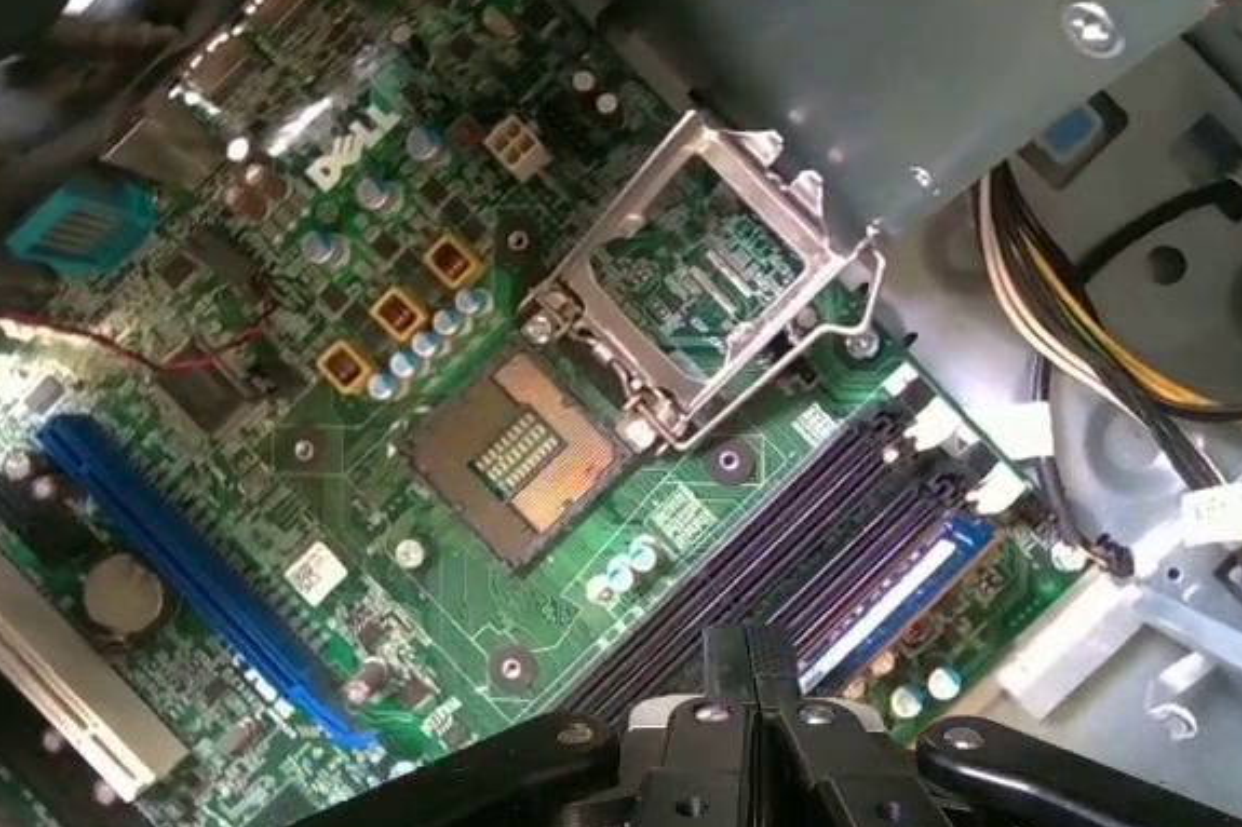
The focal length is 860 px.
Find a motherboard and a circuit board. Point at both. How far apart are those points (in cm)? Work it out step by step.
Motherboard: pixel (491, 355), depth ≈ 21.2 cm
Circuit board: pixel (318, 484), depth ≈ 21.4 cm
Offset in the image plane ≈ 5.5 cm
Depth offset = 21.4 - 21.2 = 0.2 cm
Straight-line distance = √(offset in the image plane² + depth offset²) = √(5.5² + 0.2²) = 5.5 cm
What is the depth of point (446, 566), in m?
0.213
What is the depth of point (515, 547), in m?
0.211
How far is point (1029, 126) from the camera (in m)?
0.103
